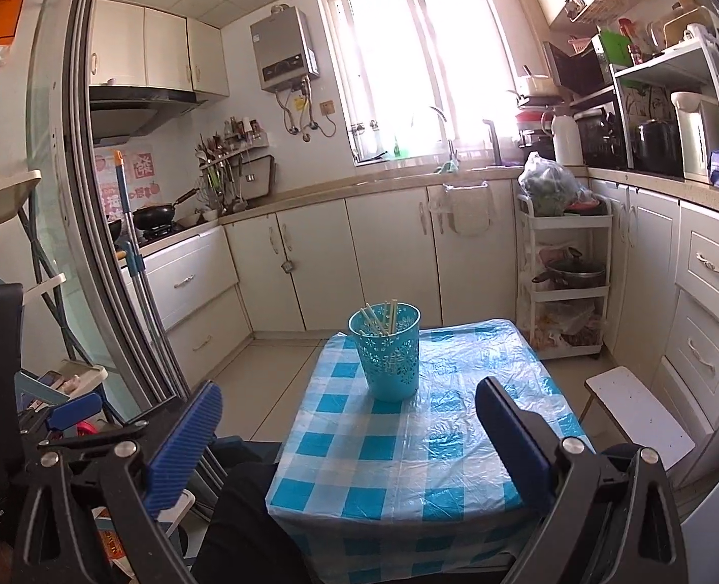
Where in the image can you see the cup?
(386, 352)

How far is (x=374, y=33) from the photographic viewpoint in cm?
149.1

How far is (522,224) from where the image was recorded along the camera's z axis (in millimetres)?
1139

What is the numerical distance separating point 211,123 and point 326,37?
3.351 feet

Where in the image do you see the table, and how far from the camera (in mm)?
(400,463), 424 mm

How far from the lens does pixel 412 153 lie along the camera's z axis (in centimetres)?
173.9

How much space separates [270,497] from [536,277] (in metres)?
1.091

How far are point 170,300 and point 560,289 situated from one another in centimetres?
160.6

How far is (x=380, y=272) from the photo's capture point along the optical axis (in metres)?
1.457

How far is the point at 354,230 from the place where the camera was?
4.621ft

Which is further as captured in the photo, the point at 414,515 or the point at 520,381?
the point at 520,381

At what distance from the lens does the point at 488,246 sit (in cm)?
126.0

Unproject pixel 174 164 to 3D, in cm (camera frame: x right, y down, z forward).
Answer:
(-130.6, -91.8, 180.7)

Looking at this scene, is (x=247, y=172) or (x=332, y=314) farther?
(x=247, y=172)

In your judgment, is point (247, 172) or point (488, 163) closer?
point (488, 163)

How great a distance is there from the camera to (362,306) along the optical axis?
5.101 ft

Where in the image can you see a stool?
(639, 422)

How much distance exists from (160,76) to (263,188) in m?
1.026

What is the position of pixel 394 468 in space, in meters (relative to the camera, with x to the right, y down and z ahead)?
(0.054, 0.267, 0.416)

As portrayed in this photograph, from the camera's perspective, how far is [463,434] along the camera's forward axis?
452 millimetres
